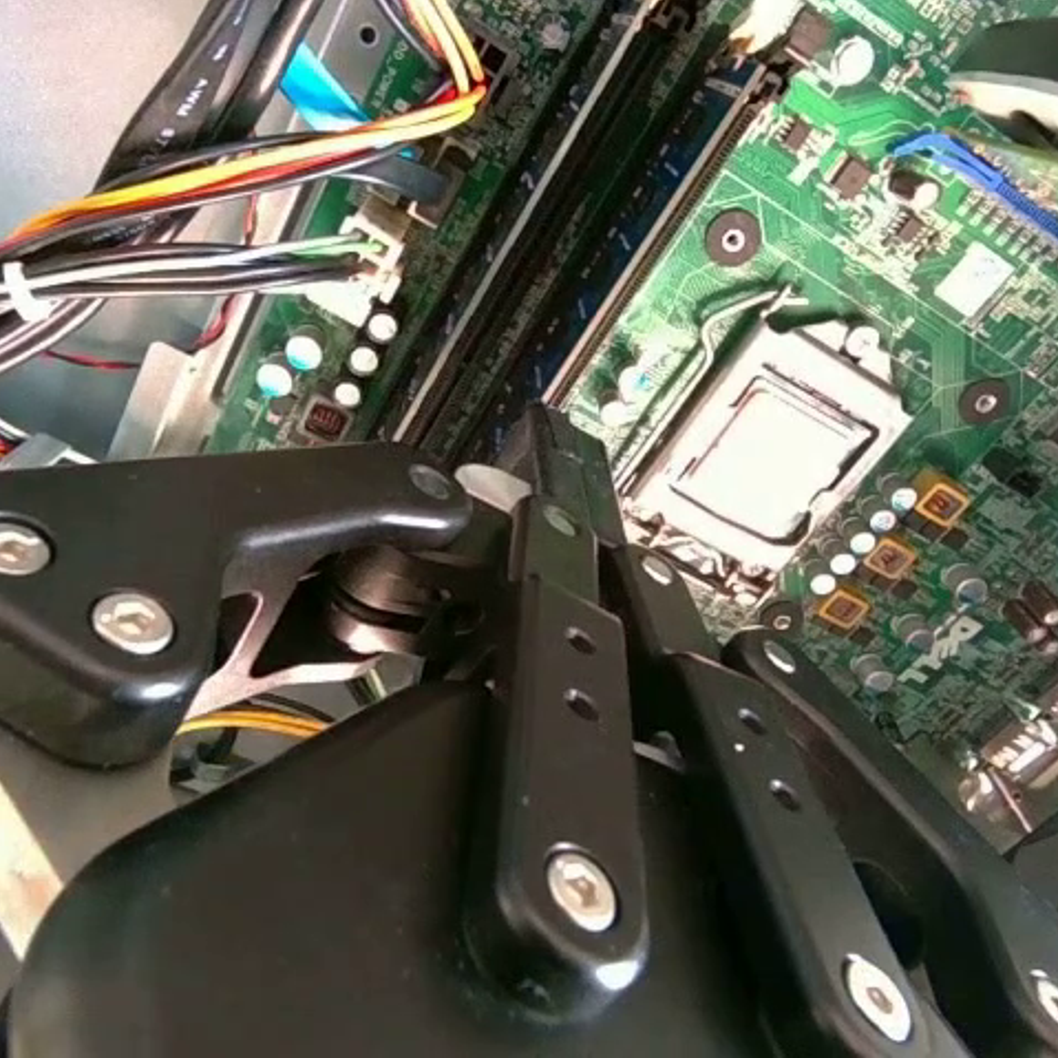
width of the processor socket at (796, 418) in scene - 0.05 m
